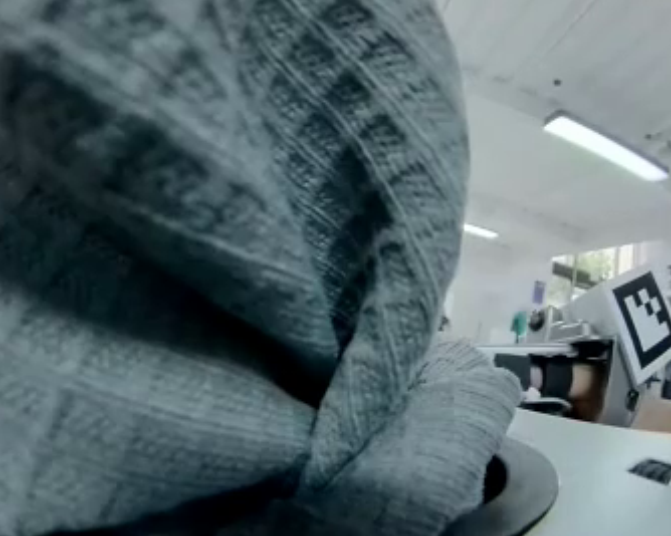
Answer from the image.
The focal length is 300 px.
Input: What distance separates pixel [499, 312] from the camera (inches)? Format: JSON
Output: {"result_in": 233.7}
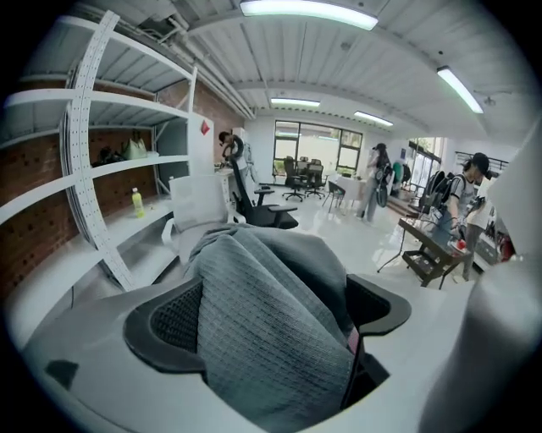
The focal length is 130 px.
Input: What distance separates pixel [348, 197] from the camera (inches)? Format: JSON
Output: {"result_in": 100.3}
